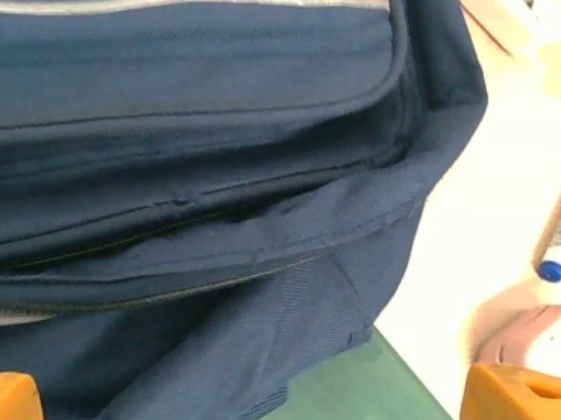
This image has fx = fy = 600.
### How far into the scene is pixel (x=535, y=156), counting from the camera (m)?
0.371 m

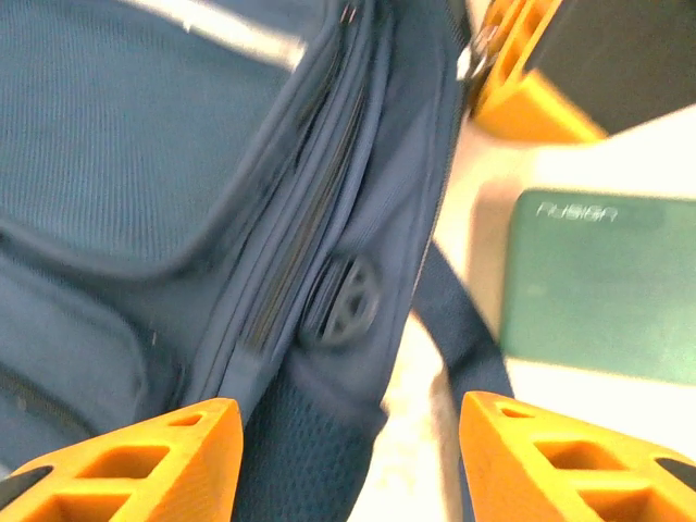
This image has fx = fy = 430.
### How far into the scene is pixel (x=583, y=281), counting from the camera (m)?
0.152 m

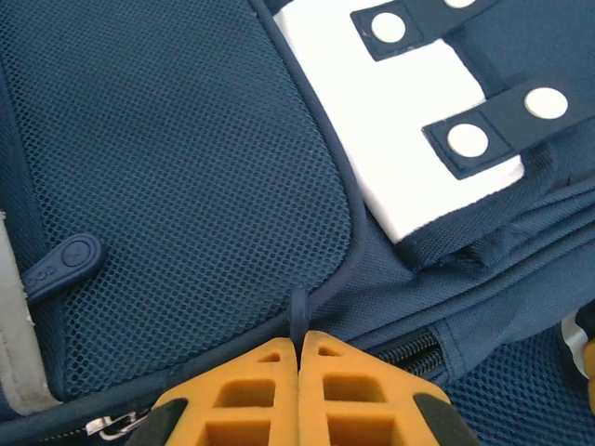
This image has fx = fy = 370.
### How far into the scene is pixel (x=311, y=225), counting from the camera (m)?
0.110 m

